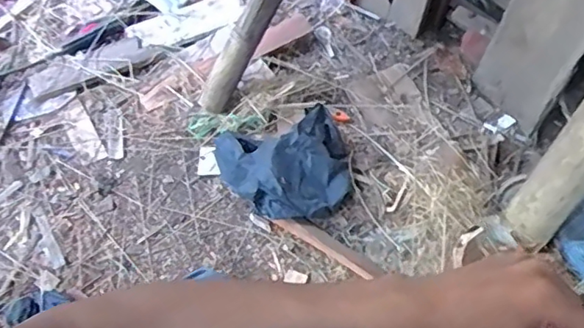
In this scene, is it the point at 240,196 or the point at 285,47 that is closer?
the point at 240,196

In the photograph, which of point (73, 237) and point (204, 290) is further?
point (73, 237)

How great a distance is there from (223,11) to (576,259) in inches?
34.70

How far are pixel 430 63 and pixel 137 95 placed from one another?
0.625 meters

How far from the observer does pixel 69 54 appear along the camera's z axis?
118.3cm

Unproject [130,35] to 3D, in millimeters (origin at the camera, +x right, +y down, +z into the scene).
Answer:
(-357, -284, 1221)

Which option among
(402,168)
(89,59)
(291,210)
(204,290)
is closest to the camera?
(204,290)

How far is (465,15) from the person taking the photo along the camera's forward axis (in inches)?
44.92

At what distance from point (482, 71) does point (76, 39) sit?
88.3 cm

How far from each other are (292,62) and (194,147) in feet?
0.961

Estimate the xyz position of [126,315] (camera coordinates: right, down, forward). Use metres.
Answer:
(-0.109, 0.099, 0.362)

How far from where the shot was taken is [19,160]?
1050mm

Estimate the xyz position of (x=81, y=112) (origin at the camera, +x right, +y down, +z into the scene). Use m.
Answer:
(-0.431, -0.105, 1.130)

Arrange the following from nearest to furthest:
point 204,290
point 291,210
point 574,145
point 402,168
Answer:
point 204,290 → point 574,145 → point 291,210 → point 402,168

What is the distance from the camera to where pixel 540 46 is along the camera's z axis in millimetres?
1006

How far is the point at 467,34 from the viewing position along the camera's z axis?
3.849 ft

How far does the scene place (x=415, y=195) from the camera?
3.232ft

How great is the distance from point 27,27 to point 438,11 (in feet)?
3.048

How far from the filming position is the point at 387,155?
1.060 metres

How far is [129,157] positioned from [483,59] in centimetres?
73.6

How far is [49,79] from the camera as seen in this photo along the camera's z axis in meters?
1.147

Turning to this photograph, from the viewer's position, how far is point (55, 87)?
113.8cm
